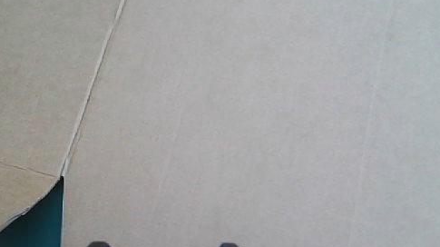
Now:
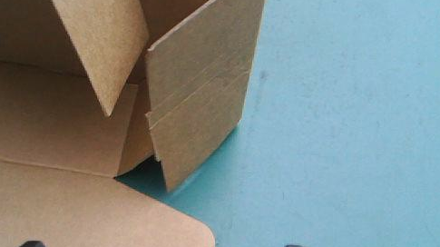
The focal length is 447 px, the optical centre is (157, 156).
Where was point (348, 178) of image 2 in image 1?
out of view
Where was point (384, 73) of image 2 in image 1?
out of view
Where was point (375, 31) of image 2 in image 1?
out of view
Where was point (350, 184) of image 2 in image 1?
out of view
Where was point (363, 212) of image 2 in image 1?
out of view
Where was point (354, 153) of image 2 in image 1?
out of view
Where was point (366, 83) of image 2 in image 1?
out of view
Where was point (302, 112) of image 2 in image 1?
out of view
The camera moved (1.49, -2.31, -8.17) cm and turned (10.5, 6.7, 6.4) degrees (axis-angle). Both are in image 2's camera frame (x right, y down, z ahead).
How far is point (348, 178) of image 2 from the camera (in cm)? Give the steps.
Same point in image 1: out of view, so can't triangulate
Depth by eye ≈ 38.8 cm
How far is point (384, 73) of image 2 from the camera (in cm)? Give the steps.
Same point in image 1: out of view, so can't triangulate
Depth by eye ≈ 43.0 cm
